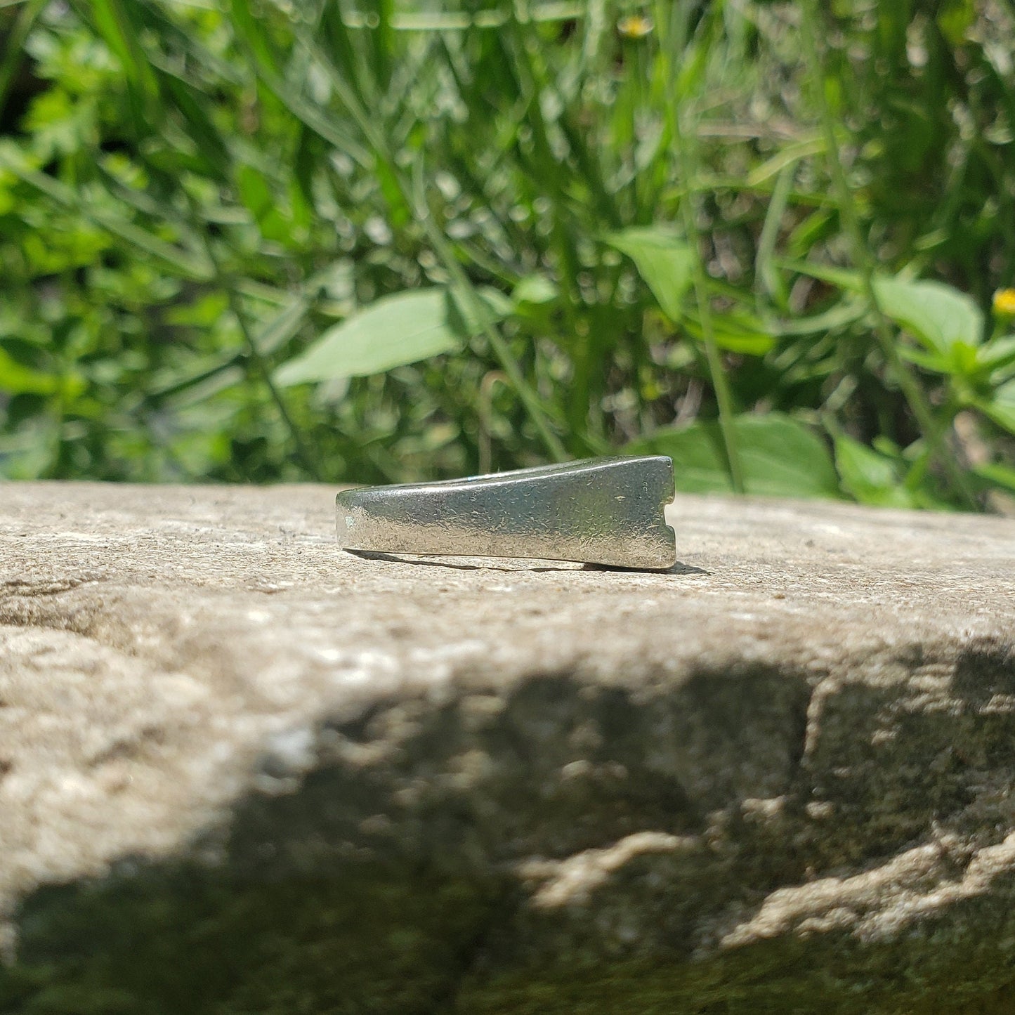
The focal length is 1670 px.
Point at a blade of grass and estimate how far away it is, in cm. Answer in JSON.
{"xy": [437, 244], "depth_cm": 18.9}
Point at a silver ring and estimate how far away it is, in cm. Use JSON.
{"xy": [525, 515], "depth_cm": 13.7}
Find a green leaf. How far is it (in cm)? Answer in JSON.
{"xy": [385, 337], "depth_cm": 19.3}
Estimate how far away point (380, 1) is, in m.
0.203
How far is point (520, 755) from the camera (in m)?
0.114
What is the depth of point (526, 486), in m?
0.137
